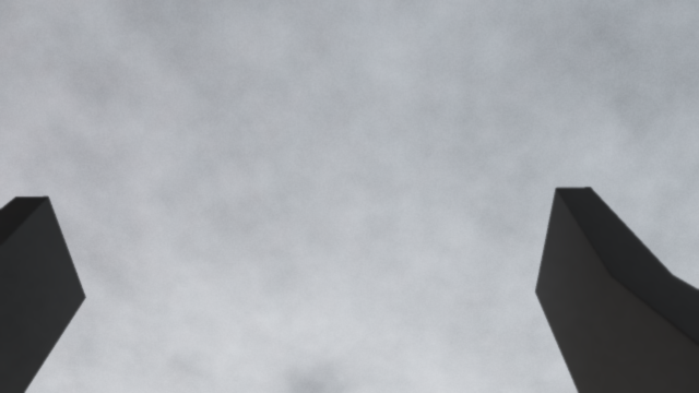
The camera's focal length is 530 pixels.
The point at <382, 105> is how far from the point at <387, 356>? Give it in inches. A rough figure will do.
6 in
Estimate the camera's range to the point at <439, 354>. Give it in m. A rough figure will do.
0.31 m
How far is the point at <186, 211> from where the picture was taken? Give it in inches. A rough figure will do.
12 in
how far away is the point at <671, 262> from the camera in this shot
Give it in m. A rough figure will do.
0.29 m
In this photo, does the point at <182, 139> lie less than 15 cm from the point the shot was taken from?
no
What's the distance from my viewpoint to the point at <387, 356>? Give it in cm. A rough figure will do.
32 cm
